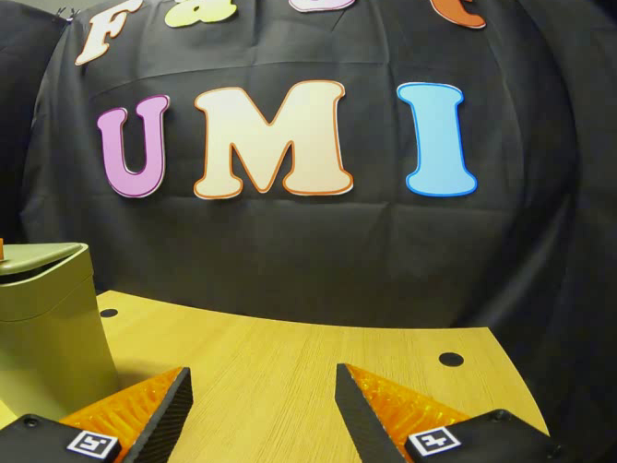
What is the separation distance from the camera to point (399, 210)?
23.83 inches

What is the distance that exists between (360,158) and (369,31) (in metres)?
0.380

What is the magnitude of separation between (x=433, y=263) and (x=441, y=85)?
456 mm

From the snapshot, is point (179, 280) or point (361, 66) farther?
point (179, 280)

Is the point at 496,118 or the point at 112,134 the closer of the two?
the point at 496,118

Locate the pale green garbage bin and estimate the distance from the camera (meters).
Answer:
(30, 341), 0.182 meters

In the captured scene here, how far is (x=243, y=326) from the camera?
63.6 cm

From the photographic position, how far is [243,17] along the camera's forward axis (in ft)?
1.878

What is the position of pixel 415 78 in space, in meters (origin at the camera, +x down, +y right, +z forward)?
(-0.389, 0.257, 0.557)

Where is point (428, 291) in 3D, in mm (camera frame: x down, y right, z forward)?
(152, 278, 625)

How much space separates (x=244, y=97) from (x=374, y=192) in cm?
37.9

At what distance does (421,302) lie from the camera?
631mm

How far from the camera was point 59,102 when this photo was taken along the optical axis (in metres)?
0.659

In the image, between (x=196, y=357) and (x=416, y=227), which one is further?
(x=416, y=227)

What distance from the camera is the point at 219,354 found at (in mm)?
515

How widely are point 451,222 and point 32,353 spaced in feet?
2.455

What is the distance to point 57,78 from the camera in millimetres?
642

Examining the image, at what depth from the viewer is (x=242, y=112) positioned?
2.005ft
